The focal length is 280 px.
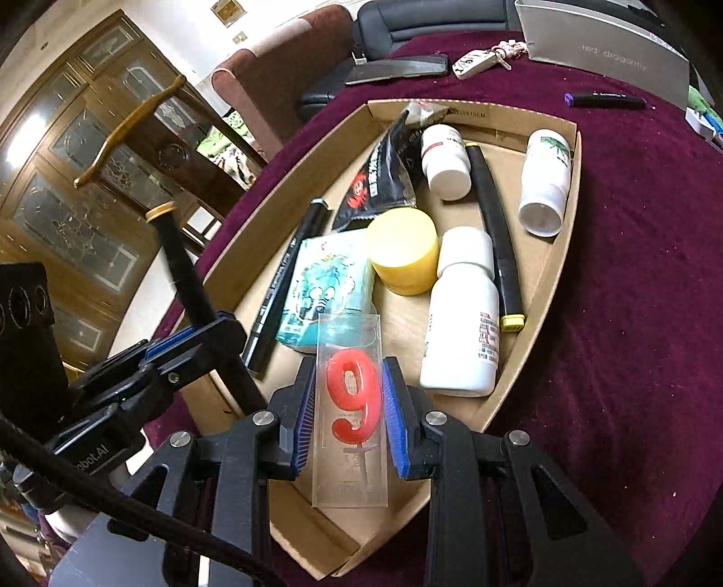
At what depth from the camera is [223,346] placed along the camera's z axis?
12.5cm

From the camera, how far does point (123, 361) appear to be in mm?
117

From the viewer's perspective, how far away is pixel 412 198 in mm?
155

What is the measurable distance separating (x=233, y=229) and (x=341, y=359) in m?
0.226

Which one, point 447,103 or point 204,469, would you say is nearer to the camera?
point 204,469

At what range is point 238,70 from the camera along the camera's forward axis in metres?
0.804

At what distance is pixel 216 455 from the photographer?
0.213 feet

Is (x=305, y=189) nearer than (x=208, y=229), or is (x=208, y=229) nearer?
(x=305, y=189)

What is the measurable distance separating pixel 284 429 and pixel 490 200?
16.3cm

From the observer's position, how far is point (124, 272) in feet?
7.064

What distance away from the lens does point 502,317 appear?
0.403 feet

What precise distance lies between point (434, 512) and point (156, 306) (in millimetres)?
2430

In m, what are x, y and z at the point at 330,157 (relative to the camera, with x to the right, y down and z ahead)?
(-0.015, -0.128, 0.232)

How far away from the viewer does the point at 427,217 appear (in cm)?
13.6

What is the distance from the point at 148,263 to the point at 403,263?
120.46 inches

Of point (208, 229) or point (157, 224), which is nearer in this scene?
point (157, 224)

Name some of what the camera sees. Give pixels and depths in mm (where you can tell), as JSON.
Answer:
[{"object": "yellow jar", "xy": [402, 253], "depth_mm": 135}, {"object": "black pouch", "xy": [384, 176], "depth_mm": 157}, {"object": "purple-tipped pen", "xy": [606, 100]}, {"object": "blue packet", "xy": [326, 285], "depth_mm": 160}]

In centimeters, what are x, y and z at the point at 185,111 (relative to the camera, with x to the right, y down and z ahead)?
(-171.7, -197.4, 208.5)
